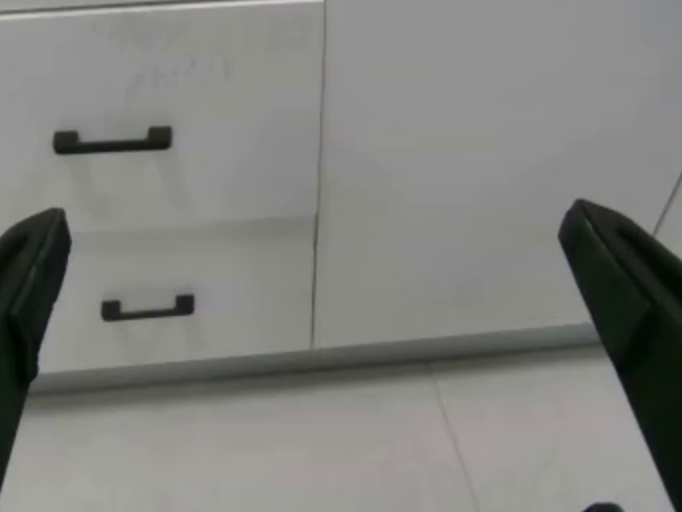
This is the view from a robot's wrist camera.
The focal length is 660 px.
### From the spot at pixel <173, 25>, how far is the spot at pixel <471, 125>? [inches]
The distance from the spot at pixel <173, 25> to the spot at pixel <471, 125> is 11.5 in.

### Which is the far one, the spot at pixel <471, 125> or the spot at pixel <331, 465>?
In this photo, of the spot at pixel <471, 125> and the spot at pixel <331, 465>, the more distant one is the spot at pixel <331, 465>.

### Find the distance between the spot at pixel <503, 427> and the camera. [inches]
The camera depth at the spot at pixel <503, 427> is 34.0 in.

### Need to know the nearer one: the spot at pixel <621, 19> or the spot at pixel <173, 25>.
Of the spot at pixel <621, 19> and the spot at pixel <173, 25>, nearest the camera position is the spot at pixel <173, 25>.

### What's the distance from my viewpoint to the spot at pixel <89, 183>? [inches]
The camera sees the spot at pixel <89, 183> at a depth of 23.3 in.

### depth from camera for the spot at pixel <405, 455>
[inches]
From the viewpoint of this photo, the spot at pixel <405, 455> is 32.4 in away.

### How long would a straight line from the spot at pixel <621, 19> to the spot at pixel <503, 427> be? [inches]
The distance of the spot at pixel <621, 19> from the spot at pixel <503, 427> is about 19.7 in.

